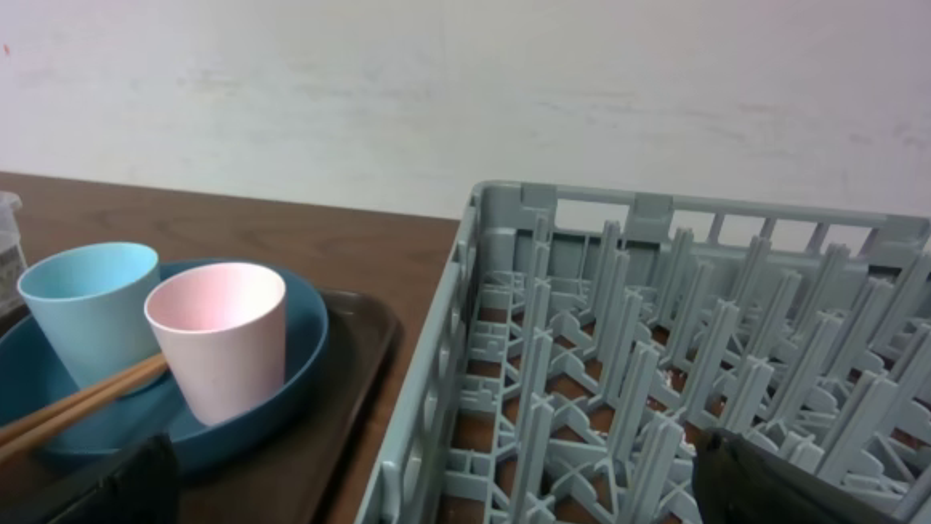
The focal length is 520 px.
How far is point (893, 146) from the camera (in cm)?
49.4
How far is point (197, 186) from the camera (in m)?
0.688
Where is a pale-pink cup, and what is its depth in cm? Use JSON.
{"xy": [217, 306], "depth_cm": 32.4}
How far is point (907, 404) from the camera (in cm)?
33.6
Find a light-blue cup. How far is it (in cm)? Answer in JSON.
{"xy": [100, 266], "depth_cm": 34.0}
